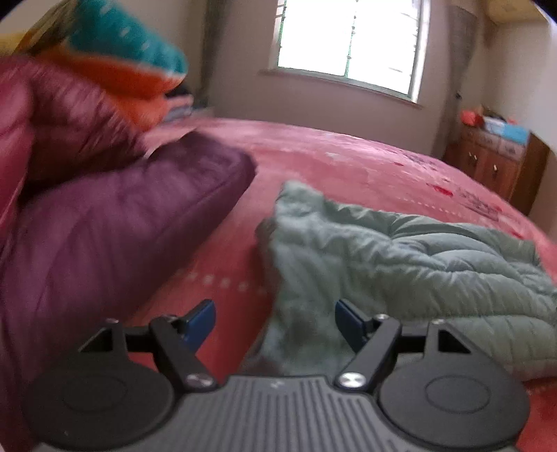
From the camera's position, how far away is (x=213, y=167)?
28.8 centimetres

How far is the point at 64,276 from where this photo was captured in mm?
113

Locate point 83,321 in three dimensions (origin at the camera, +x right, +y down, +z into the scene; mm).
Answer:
(-112, 45, 114)

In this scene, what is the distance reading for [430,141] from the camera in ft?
6.25

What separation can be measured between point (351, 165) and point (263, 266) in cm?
46.4

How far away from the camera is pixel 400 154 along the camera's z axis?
100.1 centimetres

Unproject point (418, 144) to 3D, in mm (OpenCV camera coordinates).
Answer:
(1268, -891, 1946)

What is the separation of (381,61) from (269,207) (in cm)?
223.1

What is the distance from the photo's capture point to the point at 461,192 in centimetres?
62.9

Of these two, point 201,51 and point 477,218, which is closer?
point 477,218

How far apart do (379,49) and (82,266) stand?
2505mm

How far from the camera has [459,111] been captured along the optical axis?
1636 millimetres

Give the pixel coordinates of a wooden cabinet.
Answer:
(494, 163)

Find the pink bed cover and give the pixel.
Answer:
[365, 153]

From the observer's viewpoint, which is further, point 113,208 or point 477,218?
point 477,218

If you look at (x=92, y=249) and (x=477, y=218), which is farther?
(x=477, y=218)

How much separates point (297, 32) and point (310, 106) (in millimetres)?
724

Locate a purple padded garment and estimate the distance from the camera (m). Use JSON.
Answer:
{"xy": [115, 236], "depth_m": 0.155}

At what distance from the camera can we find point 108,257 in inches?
5.69

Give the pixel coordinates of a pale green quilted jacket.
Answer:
(400,250)

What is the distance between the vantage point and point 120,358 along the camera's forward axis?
6.2cm
